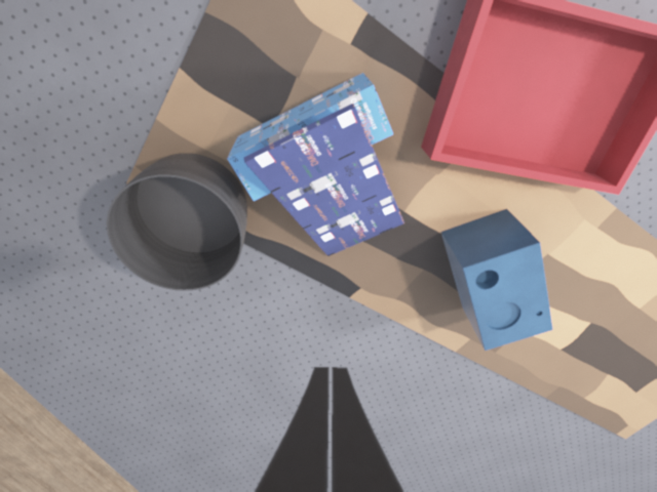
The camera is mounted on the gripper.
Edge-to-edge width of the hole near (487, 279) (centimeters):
2
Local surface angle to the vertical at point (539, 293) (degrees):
90
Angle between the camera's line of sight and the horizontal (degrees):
60
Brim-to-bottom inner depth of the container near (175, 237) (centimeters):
5
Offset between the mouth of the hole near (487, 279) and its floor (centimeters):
1
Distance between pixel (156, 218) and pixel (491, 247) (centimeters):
28
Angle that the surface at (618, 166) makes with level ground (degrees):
90
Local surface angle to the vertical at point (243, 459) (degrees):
90
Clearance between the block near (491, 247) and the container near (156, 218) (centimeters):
17
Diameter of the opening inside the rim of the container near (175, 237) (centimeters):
10
